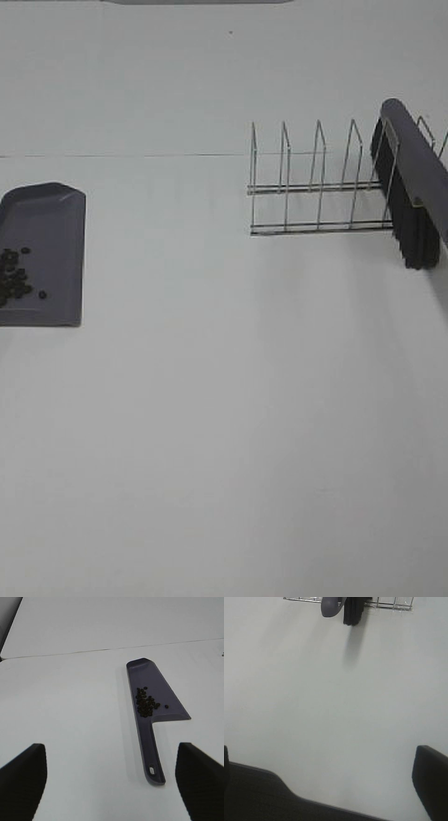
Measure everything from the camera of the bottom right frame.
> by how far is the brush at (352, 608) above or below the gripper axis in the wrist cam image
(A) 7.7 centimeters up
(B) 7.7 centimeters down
A
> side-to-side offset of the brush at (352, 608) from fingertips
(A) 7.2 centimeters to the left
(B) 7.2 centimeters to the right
B
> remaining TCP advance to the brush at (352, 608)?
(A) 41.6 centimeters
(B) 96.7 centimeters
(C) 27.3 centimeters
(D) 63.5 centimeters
A
